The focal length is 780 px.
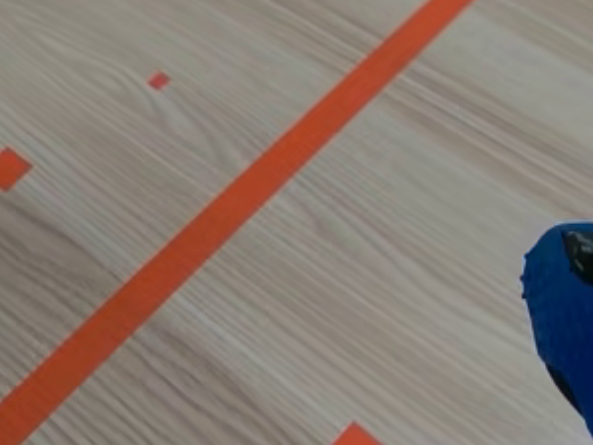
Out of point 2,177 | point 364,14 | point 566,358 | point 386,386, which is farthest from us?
point 364,14

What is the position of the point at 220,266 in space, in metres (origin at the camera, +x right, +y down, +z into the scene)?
(-0.034, 0.020, 0.348)

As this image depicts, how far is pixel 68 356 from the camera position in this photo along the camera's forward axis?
12.80 inches

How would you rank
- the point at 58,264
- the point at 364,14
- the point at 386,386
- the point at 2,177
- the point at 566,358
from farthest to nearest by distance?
1. the point at 364,14
2. the point at 2,177
3. the point at 58,264
4. the point at 386,386
5. the point at 566,358

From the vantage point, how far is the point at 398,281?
34.5 cm

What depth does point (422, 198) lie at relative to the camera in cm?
36.7

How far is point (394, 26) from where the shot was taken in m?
0.428

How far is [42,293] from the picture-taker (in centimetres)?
34.1

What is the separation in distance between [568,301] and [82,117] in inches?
13.17

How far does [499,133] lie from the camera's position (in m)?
0.388

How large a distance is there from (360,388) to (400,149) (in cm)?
12.5

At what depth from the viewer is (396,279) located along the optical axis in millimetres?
345

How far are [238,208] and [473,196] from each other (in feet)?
0.365

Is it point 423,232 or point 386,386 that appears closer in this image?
point 386,386

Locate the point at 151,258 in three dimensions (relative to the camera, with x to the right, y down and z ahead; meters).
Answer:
(-0.066, 0.016, 0.351)

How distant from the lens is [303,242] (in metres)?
0.355

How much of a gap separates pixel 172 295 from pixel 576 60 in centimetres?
24.6

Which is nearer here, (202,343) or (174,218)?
(202,343)

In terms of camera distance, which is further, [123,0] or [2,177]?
[123,0]

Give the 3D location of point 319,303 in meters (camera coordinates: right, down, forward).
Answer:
(0.010, 0.035, 0.339)

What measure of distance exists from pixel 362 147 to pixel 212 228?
8.6 centimetres

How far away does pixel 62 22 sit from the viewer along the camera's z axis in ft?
1.410

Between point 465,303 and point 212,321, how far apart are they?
0.110 meters
